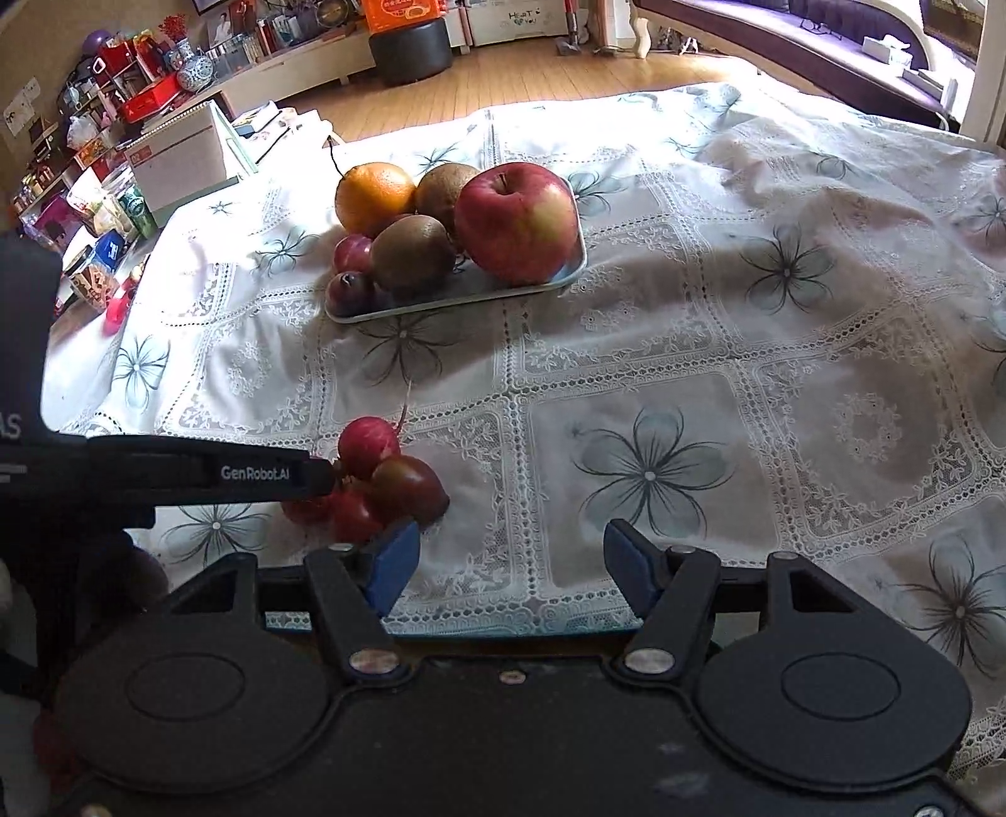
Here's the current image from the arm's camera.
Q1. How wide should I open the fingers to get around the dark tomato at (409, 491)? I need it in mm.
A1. It measures about 43 mm.

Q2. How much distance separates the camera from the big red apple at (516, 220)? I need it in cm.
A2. I'd say 25 cm.

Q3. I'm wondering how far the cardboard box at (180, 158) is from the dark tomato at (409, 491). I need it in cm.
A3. 88 cm or so.

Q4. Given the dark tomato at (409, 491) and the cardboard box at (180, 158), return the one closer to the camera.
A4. The closer one is the dark tomato.

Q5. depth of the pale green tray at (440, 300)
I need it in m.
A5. About 0.30 m.

